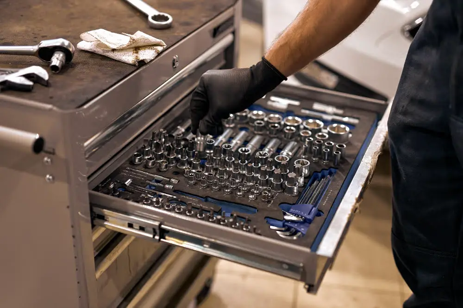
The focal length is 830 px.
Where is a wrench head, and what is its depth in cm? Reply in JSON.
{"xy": [54, 46], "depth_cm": 133.9}
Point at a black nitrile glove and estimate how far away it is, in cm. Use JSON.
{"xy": [229, 93], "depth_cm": 145.4}
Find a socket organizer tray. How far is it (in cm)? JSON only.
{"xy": [246, 177], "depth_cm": 140.1}
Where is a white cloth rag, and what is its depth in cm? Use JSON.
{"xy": [122, 45], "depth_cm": 138.5}
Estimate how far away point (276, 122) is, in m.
1.584
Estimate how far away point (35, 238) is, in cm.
135.5
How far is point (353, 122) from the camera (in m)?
1.615
